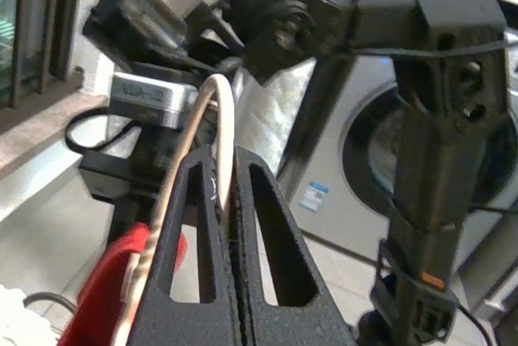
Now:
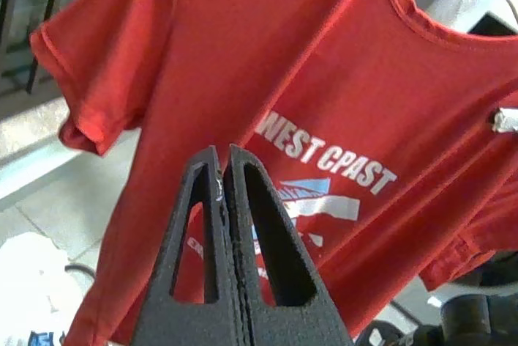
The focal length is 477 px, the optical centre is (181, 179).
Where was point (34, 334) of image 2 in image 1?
out of view
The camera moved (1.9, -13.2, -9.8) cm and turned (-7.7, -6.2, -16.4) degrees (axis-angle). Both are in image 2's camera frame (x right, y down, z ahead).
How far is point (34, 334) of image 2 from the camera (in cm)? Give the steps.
Match in image 1: out of view, so can't triangulate
Depth ≈ 77.5 cm
